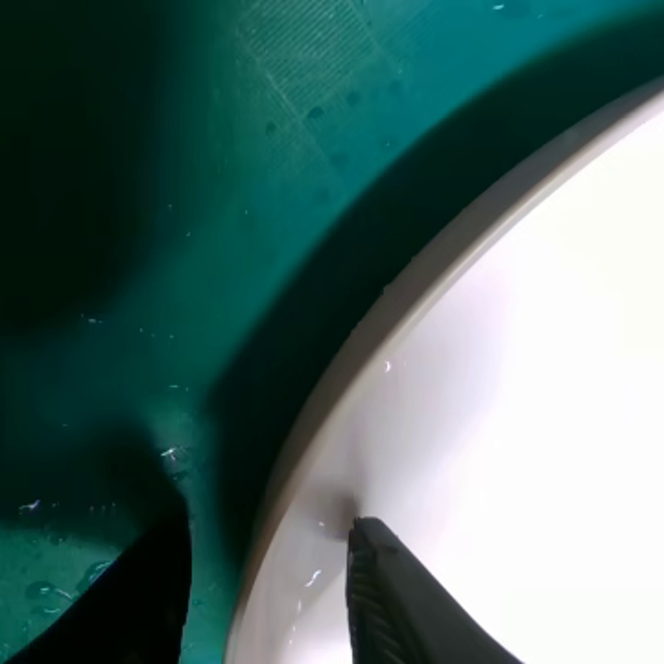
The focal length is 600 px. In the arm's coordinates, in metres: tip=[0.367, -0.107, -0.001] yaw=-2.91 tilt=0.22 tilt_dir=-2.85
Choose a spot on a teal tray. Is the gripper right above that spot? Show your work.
Teal tray: at (45, 277)
Where the gripper would land: (263, 545)
Error right in the picture ~ -0.027 m
Error up in the picture ~ 0.045 m
Picture right, in the arm's axes = (cos(yaw), sin(yaw)) = (cos(-2.91), sin(-2.91)) = (-0.973, -0.230)
Picture up, in the arm's axes = (-sin(yaw), cos(yaw)) = (0.230, -0.973)
Move = error right * picture right + error up * picture up = -0.027 * (-0.973, -0.230) + 0.045 * (0.230, -0.973) = (0.037, -0.038) m
Goal = tip + move = (0.367, -0.107) + (0.037, -0.038) = (0.404, -0.145) m
Length of the move = sqrt(0.037**2 + (-0.038)**2) = 0.053 m
Lined up (within 0.02 m)? 0.053 >= 0.02, so no
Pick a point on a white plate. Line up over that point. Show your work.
White plate: at (598, 369)
Where the gripper would land: (263, 545)
Error right in the picture ~ 0.057 m
Error up in the picture ~ 0.025 m
Picture right, in the arm's axes = (cos(yaw), sin(yaw)) = (cos(-2.91), sin(-2.91)) = (-0.973, -0.230)
Picture up, in the arm's axes = (-sin(yaw), cos(yaw)) = (0.230, -0.973)
Move = error right * picture right + error up * picture up = 0.057 * (-0.973, -0.230) + 0.025 * (0.230, -0.973) = (-0.050, -0.037) m
Goal = tip + move = (0.367, -0.107) + (-0.050, -0.037) = (0.317, -0.144) m
Length of the move = sqrt((-0.050)**2 + (-0.037)**2) = 0.062 m
Lined up before moving (within 0.02 m)? 0.062 >= 0.02, so no
